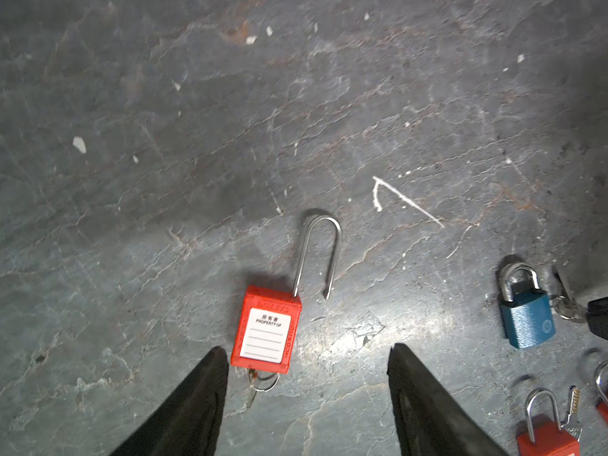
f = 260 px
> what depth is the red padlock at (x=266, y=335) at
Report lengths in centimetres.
about 17.2 centimetres
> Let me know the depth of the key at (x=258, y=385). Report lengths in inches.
about 7.7 inches
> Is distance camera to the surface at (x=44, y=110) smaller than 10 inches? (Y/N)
Y
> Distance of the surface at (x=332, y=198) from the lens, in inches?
about 7.5 inches
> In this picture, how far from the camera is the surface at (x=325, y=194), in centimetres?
about 18.9 centimetres
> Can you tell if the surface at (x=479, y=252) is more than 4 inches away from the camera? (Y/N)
Y
